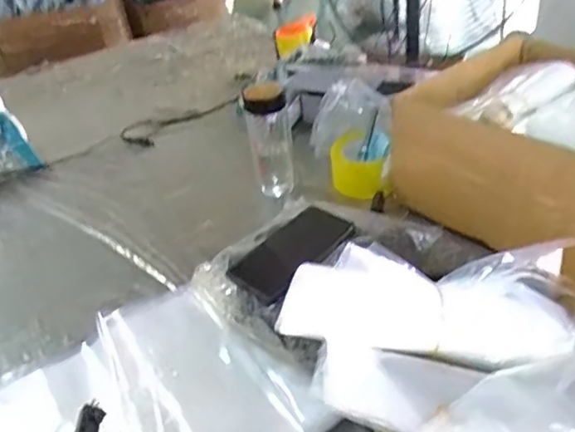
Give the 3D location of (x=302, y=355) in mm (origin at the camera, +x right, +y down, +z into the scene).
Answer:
(16, 153, 619)

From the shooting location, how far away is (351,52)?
4.407ft

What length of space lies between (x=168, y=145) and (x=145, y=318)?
1.996ft

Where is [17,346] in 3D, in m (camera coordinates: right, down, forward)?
(-0.361, 0.174, 0.758)

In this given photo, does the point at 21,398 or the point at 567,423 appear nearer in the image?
the point at 567,423

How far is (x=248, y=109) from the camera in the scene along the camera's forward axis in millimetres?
862

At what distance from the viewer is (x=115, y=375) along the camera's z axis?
2.052 feet

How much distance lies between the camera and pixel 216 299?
682mm

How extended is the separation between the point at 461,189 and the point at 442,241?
7.7 centimetres

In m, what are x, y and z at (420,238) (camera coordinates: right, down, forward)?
(0.179, 0.031, 0.761)

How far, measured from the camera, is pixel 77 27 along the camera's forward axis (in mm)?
2394

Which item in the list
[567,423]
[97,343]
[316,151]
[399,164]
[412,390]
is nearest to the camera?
[567,423]

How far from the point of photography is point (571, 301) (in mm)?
615

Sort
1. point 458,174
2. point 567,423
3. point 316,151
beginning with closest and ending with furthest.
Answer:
1. point 567,423
2. point 458,174
3. point 316,151

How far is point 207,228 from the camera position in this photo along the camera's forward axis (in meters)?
0.904

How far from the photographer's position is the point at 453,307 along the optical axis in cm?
57.8

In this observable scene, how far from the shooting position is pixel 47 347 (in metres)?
0.732

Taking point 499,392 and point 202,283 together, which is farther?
point 202,283

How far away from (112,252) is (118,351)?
0.224 metres

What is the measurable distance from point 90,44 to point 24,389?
2139 mm

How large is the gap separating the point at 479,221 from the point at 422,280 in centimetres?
21.2

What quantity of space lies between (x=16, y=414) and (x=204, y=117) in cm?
81.8

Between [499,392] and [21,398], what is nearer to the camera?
[499,392]
